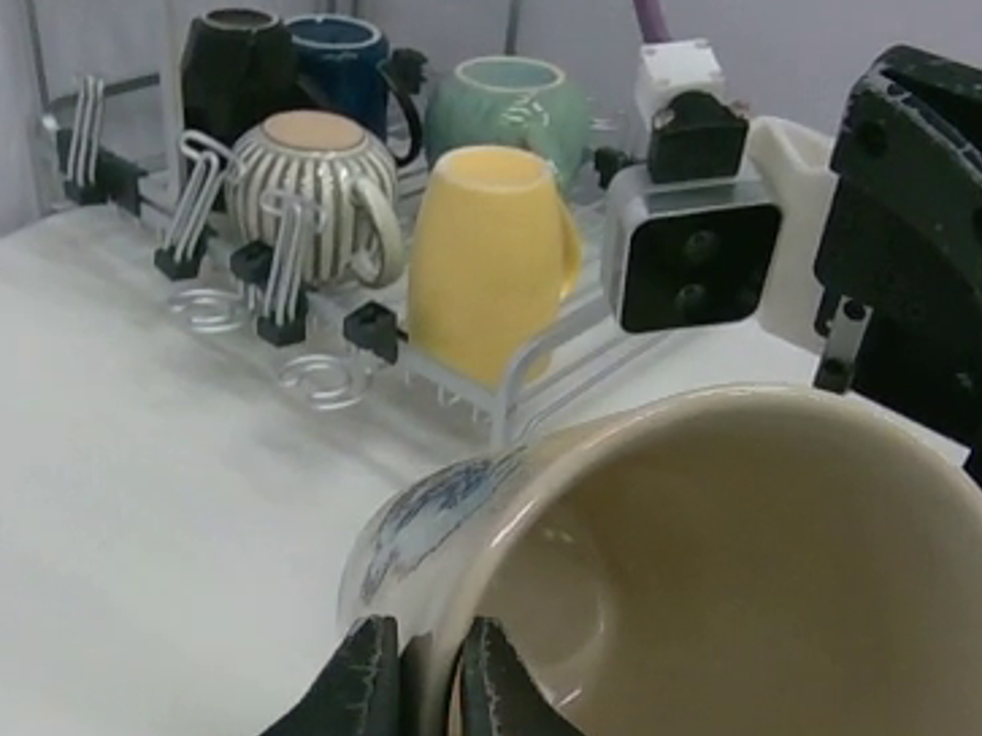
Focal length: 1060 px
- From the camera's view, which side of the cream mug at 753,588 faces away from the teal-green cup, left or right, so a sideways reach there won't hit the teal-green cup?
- right
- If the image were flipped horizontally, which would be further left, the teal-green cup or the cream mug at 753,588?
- the cream mug
